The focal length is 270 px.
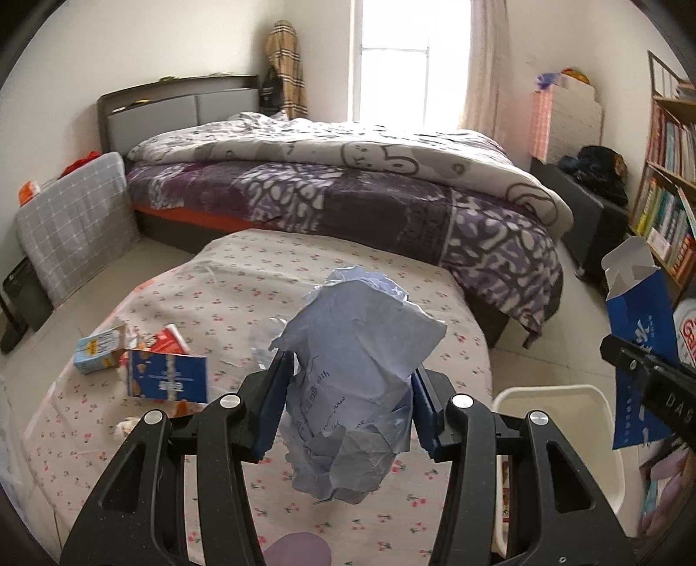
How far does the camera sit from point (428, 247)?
50.3 centimetres

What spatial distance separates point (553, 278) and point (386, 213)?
386 mm

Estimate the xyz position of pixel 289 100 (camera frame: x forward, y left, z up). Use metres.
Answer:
(2.056, 0.555, 1.744)

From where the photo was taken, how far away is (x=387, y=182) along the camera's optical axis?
1.877 ft

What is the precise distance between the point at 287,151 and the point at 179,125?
133.3 centimetres

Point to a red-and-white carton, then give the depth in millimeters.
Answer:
(167, 342), 267 millimeters

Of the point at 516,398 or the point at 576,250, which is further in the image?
the point at 576,250

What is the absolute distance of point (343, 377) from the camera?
9.1cm

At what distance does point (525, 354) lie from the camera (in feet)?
2.04

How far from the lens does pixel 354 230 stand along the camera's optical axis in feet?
1.81

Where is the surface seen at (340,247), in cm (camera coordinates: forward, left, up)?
(50.7, 1.4, 7.2)

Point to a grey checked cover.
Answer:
[73,217]

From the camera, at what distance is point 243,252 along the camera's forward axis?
0.49 meters

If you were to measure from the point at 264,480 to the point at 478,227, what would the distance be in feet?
1.68

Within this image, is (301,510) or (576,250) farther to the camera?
(576,250)

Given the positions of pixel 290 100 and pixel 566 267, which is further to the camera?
pixel 290 100

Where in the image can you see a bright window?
(391, 60)

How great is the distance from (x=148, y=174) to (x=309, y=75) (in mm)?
2088

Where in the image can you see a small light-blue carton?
(95, 350)

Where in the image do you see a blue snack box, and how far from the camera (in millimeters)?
[167, 376], 236 millimeters

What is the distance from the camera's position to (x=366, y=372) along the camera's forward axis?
0.295 feet

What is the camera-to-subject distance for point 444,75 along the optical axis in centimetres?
172.5
